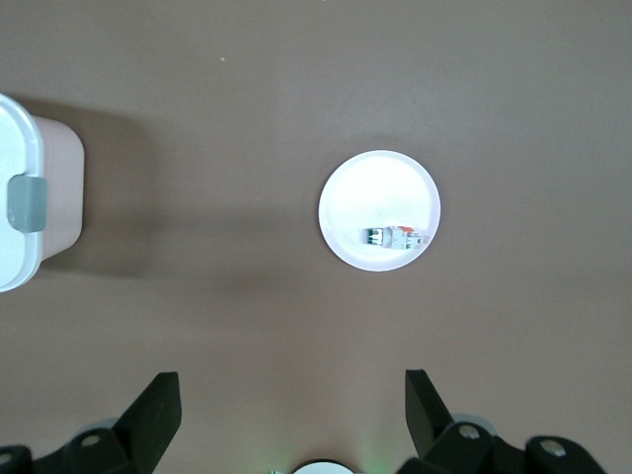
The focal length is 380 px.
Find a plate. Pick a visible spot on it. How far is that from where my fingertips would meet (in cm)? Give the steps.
Where the fingertips would meet: at (292, 377), depth ≈ 16.4 cm
Plate: at (380, 188), depth ≈ 58.3 cm
Forward = object depth − fingertip depth = 58.3 − 16.4 = 41.9 cm
Right of the fingertips ≈ 10.6 cm
Down from the fingertips ≈ -13.7 cm
Straight-line distance = √(forward² + right² + down²) = √(41.9² + 10.6² + (-13.7)²) = 45.3 cm
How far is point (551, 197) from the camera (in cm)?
59.5
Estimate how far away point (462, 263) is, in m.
0.615
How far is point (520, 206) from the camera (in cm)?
59.7
